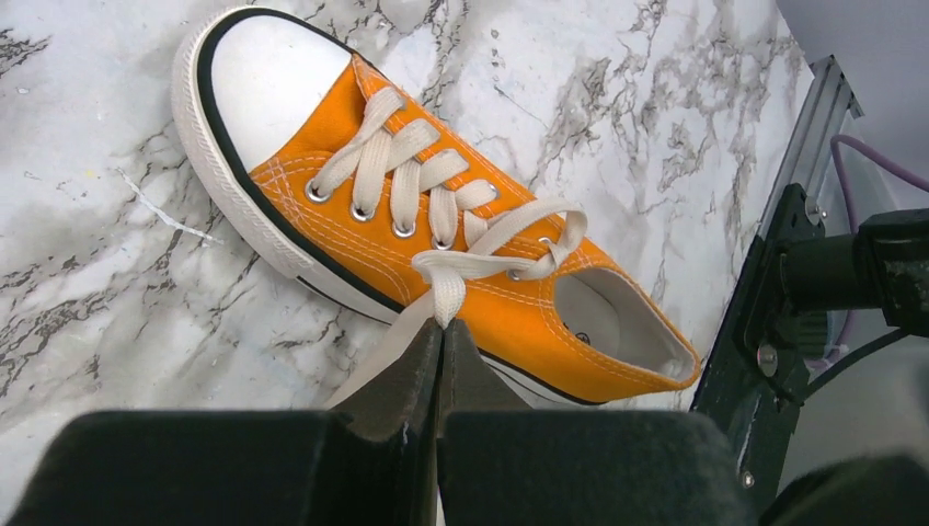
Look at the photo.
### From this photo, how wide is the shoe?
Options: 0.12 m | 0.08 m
0.08 m

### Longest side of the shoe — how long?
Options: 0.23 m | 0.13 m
0.23 m

